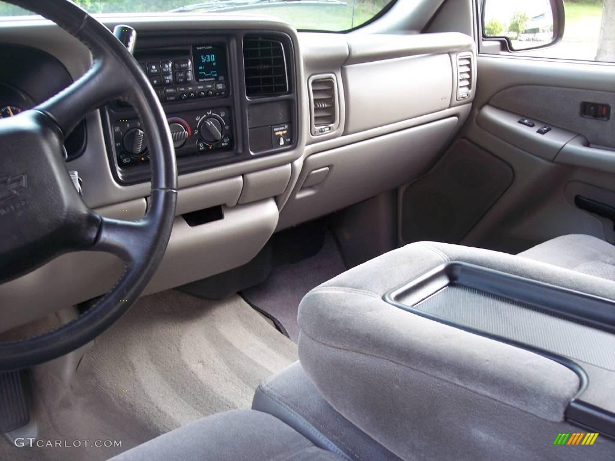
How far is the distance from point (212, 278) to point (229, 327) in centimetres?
17

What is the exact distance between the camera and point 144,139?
1255 mm

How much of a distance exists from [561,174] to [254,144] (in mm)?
1130

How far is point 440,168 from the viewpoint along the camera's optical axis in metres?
2.36

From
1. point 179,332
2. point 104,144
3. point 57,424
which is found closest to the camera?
point 104,144

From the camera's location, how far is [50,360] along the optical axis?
829 millimetres

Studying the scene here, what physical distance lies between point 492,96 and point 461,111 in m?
0.13

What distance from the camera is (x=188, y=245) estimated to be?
1.53m

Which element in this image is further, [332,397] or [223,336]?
[223,336]

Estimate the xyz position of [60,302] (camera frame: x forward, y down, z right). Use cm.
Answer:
(138, 16, -54)

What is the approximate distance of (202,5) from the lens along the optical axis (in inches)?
57.3

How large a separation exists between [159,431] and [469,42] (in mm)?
1586

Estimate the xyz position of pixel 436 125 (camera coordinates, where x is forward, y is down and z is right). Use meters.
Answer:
(2.12, -0.35, 0.43)

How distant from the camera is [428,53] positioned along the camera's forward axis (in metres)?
2.00

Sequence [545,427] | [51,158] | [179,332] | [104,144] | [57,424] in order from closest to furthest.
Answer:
[545,427]
[51,158]
[104,144]
[57,424]
[179,332]

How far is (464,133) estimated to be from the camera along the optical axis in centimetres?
229

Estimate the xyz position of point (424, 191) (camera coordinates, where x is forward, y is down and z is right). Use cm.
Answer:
(239, -15, 44)

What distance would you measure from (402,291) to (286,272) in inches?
53.3

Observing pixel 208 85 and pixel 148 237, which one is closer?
pixel 148 237

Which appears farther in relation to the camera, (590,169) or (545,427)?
(590,169)

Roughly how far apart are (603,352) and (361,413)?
32cm

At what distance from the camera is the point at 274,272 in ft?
7.55

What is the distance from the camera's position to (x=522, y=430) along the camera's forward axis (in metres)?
0.68
